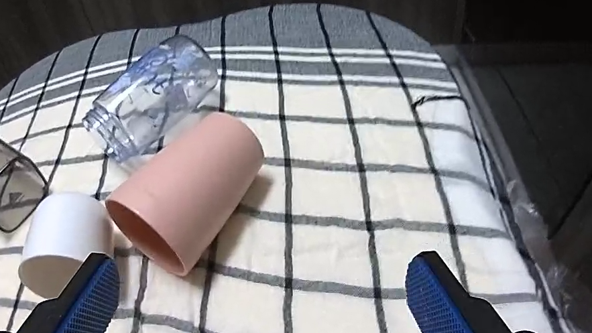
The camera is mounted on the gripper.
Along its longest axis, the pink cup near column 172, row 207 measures 123 mm.
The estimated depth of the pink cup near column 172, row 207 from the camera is 251 mm.
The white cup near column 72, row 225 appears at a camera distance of 257 mm.
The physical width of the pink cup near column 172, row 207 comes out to 66 mm.
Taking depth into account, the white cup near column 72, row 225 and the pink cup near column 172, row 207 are 75 mm apart.
